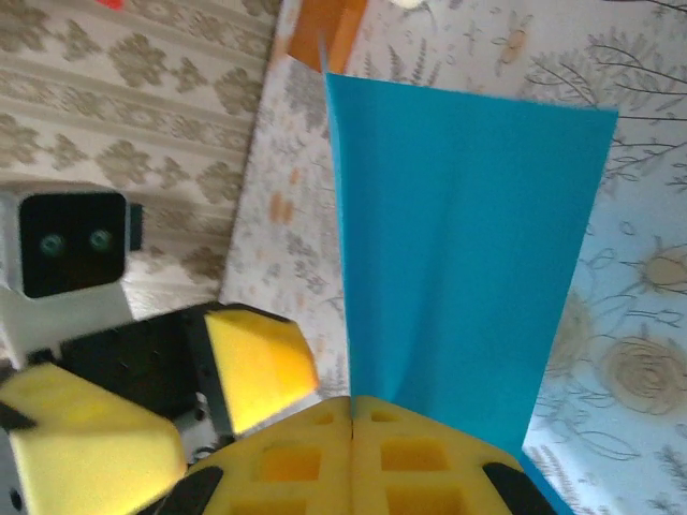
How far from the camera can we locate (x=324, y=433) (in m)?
0.073

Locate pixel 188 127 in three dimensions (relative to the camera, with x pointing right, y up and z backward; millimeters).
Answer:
(-231, 190, -610)

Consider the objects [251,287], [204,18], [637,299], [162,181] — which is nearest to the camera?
[637,299]

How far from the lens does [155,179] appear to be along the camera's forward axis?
24.25 inches

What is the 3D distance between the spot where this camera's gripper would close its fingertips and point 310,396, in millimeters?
287

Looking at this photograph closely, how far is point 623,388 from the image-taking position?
155 mm

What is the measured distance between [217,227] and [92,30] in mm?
307

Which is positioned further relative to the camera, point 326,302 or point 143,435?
point 326,302

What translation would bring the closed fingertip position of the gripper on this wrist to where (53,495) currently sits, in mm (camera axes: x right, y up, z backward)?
(-73, -22, -8)

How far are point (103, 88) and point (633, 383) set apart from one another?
0.642 meters

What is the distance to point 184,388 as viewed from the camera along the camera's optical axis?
0.199 m

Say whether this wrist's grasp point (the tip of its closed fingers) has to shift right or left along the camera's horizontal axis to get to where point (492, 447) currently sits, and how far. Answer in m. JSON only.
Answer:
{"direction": "right", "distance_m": 0.022}

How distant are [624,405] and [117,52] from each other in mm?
645

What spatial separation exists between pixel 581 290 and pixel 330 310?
21.4 centimetres

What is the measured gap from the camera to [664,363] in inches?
5.67

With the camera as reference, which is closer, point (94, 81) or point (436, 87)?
point (436, 87)

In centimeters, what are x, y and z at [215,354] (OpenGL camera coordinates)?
(-6.1, -4.5, -19.4)

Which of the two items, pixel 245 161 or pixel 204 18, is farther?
pixel 245 161

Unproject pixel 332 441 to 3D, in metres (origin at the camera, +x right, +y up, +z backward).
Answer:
(-0.002, -0.031, -0.070)

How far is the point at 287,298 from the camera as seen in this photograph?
0.433 meters

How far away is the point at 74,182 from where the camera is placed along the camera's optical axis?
0.573 feet

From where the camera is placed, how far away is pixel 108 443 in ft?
0.345

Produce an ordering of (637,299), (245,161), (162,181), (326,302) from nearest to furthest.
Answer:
(637,299) < (326,302) < (162,181) < (245,161)

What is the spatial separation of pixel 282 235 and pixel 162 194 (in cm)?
27.6

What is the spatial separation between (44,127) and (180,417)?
1.699ft

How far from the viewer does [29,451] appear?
10.1 cm

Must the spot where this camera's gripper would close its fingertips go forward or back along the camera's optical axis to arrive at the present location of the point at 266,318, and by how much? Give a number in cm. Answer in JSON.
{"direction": "forward", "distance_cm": 10.3}
